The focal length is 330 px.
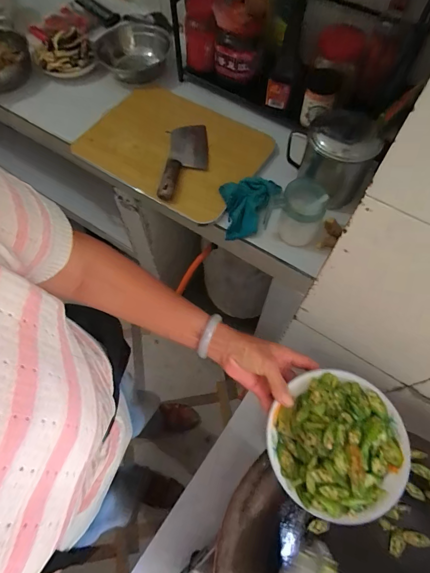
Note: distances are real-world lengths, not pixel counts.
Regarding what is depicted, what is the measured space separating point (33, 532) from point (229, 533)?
0.34 m

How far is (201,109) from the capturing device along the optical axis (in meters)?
0.82

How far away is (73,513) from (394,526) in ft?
1.68

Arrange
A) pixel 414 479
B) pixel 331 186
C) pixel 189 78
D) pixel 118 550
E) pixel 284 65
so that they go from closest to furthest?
pixel 414 479 < pixel 331 186 < pixel 284 65 < pixel 189 78 < pixel 118 550

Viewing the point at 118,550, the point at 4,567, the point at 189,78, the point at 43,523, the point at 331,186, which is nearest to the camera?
the point at 4,567

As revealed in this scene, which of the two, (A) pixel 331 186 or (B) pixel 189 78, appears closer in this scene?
(A) pixel 331 186

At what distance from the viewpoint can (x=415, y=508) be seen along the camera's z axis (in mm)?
514

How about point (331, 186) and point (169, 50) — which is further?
point (169, 50)

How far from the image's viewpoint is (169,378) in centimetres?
131.2

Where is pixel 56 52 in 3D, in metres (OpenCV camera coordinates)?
(-0.415, -0.611, 0.861)

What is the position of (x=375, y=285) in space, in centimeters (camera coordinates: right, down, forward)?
(17.9, -0.1, 36.8)

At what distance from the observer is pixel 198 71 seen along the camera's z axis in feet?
2.77

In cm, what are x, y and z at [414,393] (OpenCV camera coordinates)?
(30.8, 16.5, 50.9)

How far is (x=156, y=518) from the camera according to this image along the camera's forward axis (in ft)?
3.66

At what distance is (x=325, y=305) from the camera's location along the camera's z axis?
467mm

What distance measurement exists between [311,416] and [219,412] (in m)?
0.89

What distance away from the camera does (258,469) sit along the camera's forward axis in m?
0.49

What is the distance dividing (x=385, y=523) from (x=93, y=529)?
1.491 ft

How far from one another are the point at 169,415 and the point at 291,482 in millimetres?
916

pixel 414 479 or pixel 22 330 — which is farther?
pixel 414 479

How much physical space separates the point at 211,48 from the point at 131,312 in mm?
705

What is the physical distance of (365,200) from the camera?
11.42 inches

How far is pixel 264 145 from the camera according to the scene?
0.74 m
